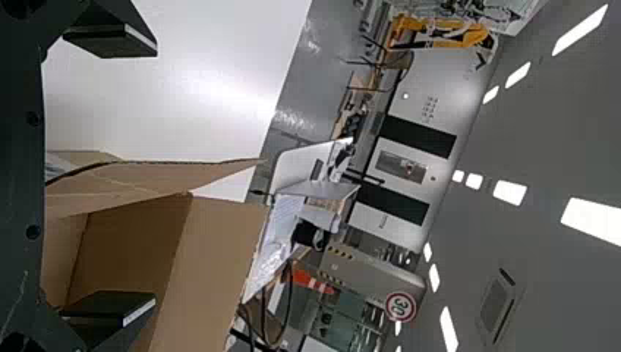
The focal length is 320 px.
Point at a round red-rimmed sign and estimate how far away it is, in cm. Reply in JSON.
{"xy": [400, 301], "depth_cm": 467.8}
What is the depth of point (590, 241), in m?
2.607
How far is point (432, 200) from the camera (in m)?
10.242
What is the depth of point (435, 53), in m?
10.015
